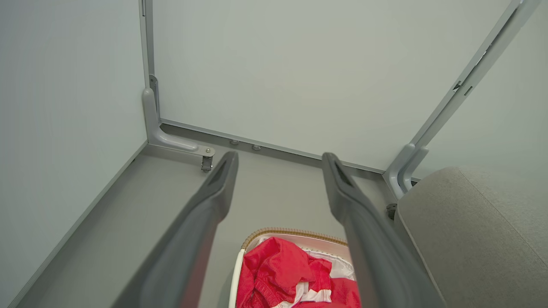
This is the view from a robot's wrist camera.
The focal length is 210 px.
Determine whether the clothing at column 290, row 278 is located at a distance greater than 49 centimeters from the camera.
no
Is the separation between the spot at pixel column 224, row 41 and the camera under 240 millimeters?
no
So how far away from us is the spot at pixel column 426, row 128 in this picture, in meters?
Looks like 0.762 meters.
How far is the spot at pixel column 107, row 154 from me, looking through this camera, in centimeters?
The spot at pixel column 107, row 154 sits about 46.6 centimeters away.
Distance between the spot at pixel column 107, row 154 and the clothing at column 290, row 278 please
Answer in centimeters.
About 48.0 centimeters.
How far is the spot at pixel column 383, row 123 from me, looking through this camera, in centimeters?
Depth: 74.6 centimeters.
